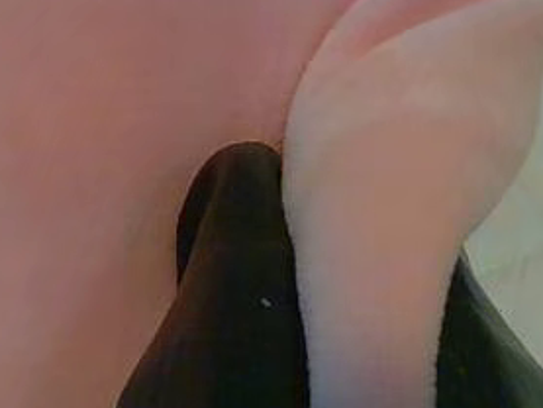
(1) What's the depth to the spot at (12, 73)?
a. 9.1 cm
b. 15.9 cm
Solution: a. 9.1 cm
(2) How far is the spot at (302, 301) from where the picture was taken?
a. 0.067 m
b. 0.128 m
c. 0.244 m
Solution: a. 0.067 m
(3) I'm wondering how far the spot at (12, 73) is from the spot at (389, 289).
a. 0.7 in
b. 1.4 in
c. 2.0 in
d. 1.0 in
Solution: c. 2.0 in
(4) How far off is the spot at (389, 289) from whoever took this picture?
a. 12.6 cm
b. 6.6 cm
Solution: b. 6.6 cm
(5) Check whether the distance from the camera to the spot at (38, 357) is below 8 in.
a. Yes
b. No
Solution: a. Yes
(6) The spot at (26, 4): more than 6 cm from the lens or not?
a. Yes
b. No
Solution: a. Yes
